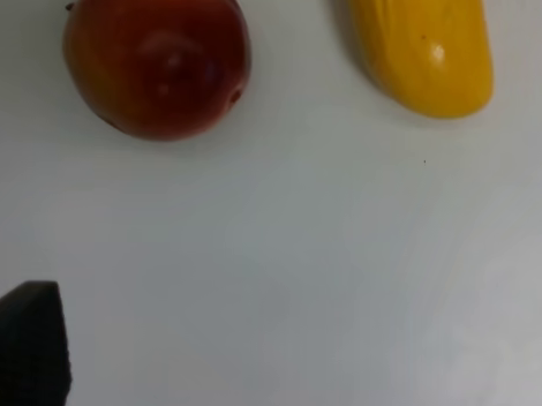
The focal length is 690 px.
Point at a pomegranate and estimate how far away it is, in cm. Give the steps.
Pixel: (157, 46)
Endpoints: (77, 88), (239, 7)
Apparent span = √((239 - 77)² + (88 - 7)²) = 181 px
Real span ≈ 7.8 cm
Depth = focal length × real span / apparent span = 690 × 7.8 / 181 = 29.7 cm
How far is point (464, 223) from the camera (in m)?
0.349
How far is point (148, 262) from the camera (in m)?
0.348
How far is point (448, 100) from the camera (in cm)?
31.3
